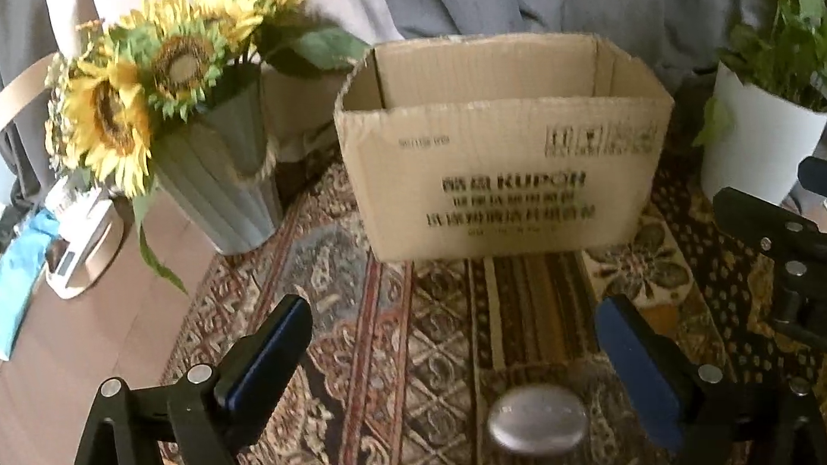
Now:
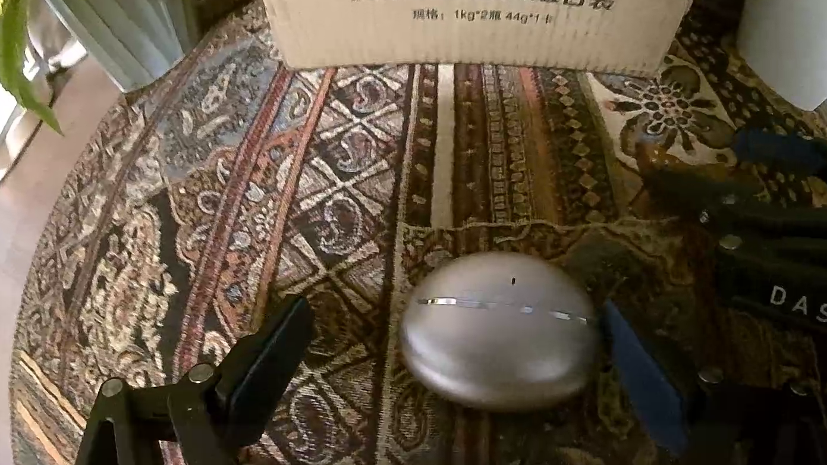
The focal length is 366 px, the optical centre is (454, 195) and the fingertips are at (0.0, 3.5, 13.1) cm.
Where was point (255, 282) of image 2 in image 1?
[392, 408]
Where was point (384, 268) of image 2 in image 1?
[470, 394]
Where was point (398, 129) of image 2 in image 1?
[464, 309]
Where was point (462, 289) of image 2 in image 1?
[514, 402]
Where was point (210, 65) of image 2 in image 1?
[306, 245]
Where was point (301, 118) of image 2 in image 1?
[397, 301]
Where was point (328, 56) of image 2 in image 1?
[408, 253]
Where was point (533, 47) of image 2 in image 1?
[544, 242]
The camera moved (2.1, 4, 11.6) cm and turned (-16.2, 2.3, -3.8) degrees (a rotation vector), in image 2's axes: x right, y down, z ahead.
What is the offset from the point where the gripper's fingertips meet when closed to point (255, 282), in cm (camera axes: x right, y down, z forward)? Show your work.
Same point in image 1: (392, 408)
Lens distortion: too large to triangulate
Depth: about 12.6 cm
Right of the camera: about -7.8 cm
Down from the camera: about 3.4 cm
From the fingertips = (right, down, depth) - fingertips = (-7.8, 3.4, 12.6) - (0.0, 3.5, 13.1) = (-7.8, -0.1, -0.5) cm
If I closed now, would that point be between the fingertips? no
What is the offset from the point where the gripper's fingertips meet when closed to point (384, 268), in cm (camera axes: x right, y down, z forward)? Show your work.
Same point in image 1: (470, 394)
Lens distortion: large, but it mostly cancels out here
With the camera's turn undone = (470, 394) rotated by (16.2, -2.3, 3.8) degrees = (446, 275)
Shift in x = 446 - 384 = 62 px
Pixels from centre = 446 - 454 = -8 px
Depth = (focal length * move right - pixels from centre * move ahead) / shift = (366 * 2.1 - (-8) * 11.6) / 62 = (768.6 - (-92.8)) / 62 = 861.4 / 62 = 13.9 cm
Right of the camera = (x - centre x) * depth / focal length = (384 - 454) * 13.9 / 366 = -2.7 cm
Down from the camera = (y - centre y) * depth / focal length = (268 - 195) * 13.9 / 366 = 2.8 cm
From the fingertips = (right, down, depth) - fingertips = (-2.7, 2.8, 13.9) - (0.0, 3.5, 13.1) = (-2.7, -0.7, 0.8) cm
If I closed now, would that point be between the fingertips? maybe
